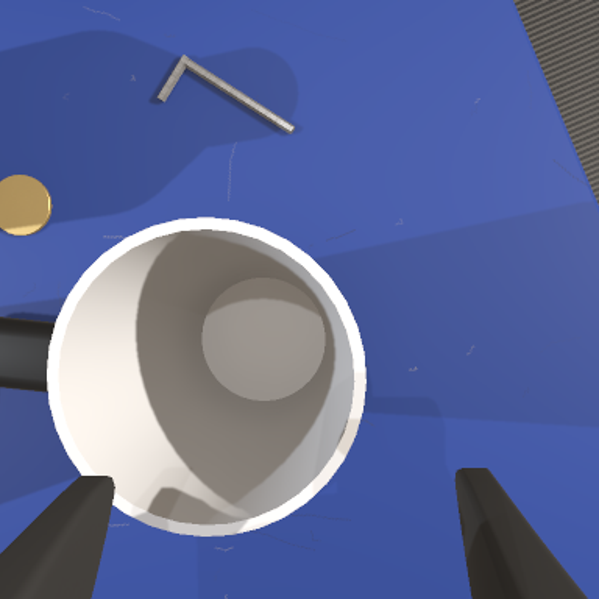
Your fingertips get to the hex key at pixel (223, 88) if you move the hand 3.3 centimetres left, 3.8 centimetres up and 17.3 centimetres forward.
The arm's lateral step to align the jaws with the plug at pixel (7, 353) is 11.9 centimetres left.
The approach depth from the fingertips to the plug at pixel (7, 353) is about 11.3 centimetres.
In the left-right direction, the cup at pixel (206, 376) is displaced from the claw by 4.1 centimetres left.
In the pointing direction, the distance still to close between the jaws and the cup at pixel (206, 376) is 10.9 centimetres.
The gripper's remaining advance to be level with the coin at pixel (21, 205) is 15.5 centimetres.
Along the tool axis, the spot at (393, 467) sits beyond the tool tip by 9.6 centimetres.
